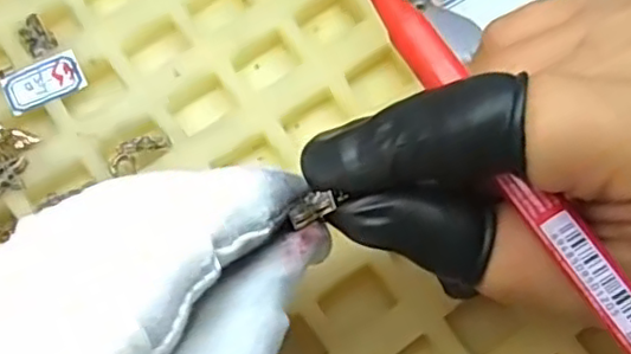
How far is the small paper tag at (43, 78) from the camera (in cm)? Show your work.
Edges: (5, 97), (80, 67)
Real size: about 2.6 cm
Size in the image = sqrt((80 - 5)^2 + (97 - 67)^2) = 81 px
Focal length: about 740 px
Depth = focal length * real size / size in the image = 740 * 2.6 / 81 = 23.8 cm
